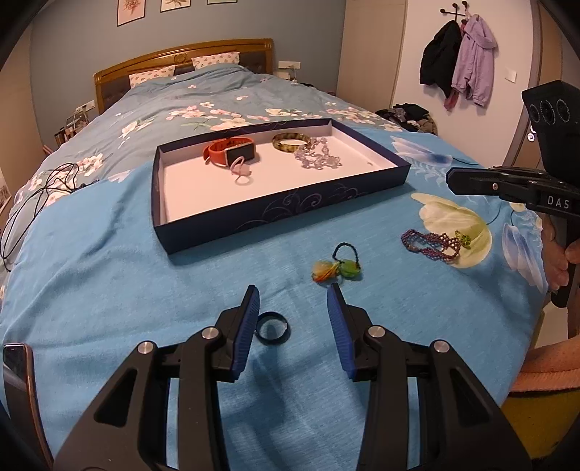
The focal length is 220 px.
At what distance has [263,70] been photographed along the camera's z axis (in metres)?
1.770

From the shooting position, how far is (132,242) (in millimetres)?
169

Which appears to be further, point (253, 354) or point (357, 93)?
point (357, 93)

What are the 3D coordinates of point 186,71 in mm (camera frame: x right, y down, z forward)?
(-947, -1456, 1436)

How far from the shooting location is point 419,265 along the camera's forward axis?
0.177m

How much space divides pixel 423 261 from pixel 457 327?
2.80 inches

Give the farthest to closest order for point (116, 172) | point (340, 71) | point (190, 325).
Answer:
point (340, 71), point (116, 172), point (190, 325)

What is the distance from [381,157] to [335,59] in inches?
103.46

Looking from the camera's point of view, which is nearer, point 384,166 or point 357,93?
point 384,166

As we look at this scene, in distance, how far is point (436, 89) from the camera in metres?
1.200

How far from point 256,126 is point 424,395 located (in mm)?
359

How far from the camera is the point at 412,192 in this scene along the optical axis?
26.2 centimetres

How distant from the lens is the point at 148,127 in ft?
1.667

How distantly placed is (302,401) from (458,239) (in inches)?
9.02

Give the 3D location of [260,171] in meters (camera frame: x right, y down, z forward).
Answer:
(-0.039, -0.076, 0.265)

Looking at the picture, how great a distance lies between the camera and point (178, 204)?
8.37 inches

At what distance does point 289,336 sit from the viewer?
130mm

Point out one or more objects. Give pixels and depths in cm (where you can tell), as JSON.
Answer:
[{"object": "tray", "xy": [283, 214], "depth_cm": 20.2}, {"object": "bead chain", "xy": [319, 159]}, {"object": "green charm", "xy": [343, 267], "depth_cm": 16.4}, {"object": "watch", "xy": [230, 152], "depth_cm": 25.7}, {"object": "blue blanket", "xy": [109, 275], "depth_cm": 14.1}, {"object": "bangle", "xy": [292, 141]}]
